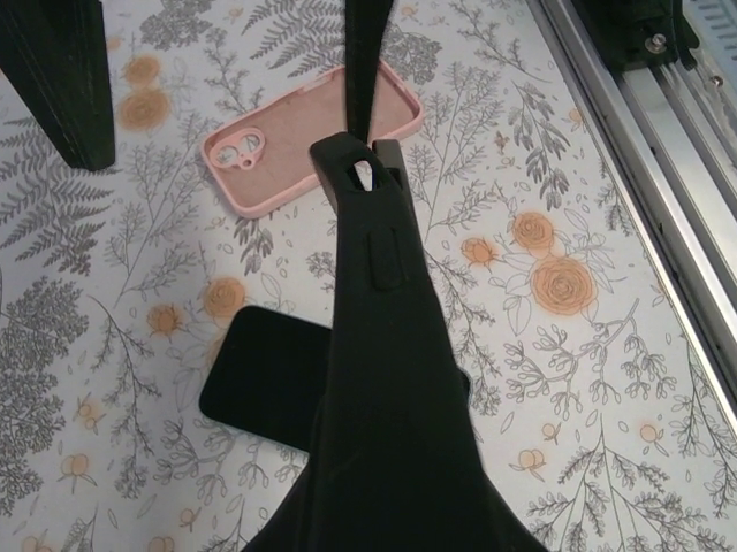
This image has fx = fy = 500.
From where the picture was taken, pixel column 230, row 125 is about 14 inches away.
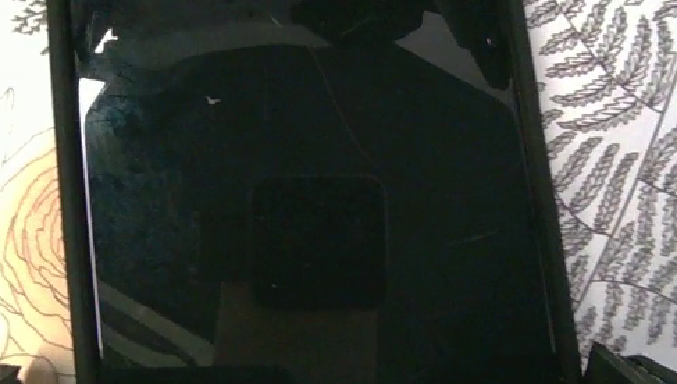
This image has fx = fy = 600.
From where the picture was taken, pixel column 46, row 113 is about 4 inches away.
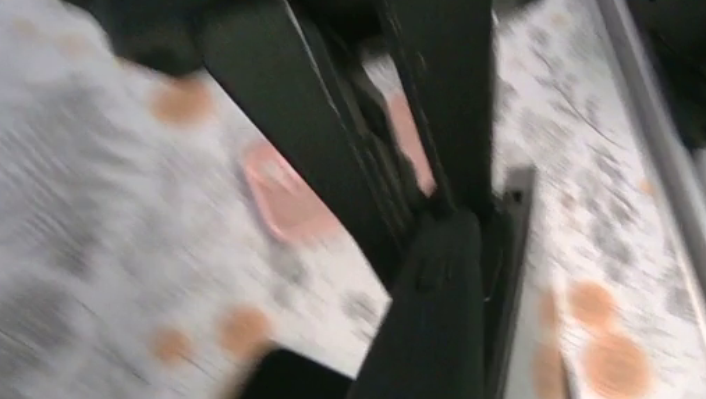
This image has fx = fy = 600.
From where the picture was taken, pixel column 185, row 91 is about 17 inches away.
